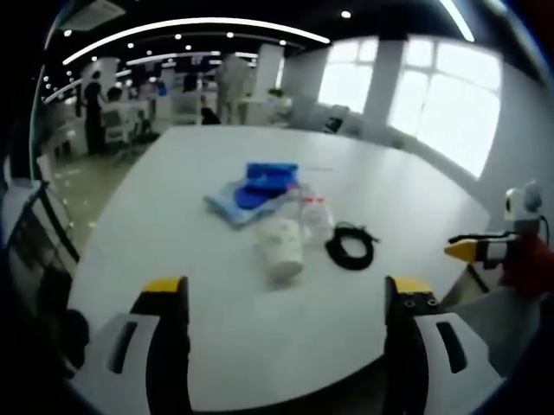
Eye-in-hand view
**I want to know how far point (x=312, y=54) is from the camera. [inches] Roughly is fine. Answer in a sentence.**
From where the picture was taken, point (x=312, y=54) is about 157 in away.

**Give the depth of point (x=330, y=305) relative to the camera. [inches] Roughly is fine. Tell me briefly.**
The camera sees point (x=330, y=305) at a depth of 9 in.

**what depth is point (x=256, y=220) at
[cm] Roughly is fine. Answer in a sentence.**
Relative to the camera, point (x=256, y=220) sits at a depth of 37 cm.

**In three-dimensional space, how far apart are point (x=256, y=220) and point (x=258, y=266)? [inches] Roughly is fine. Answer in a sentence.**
Point (x=258, y=266) lies at a distance from point (x=256, y=220) of about 4 in.

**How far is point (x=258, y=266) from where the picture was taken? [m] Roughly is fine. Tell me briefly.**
Looking through the camera, point (x=258, y=266) is about 0.28 m away.

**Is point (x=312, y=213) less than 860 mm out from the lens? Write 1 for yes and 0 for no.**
1

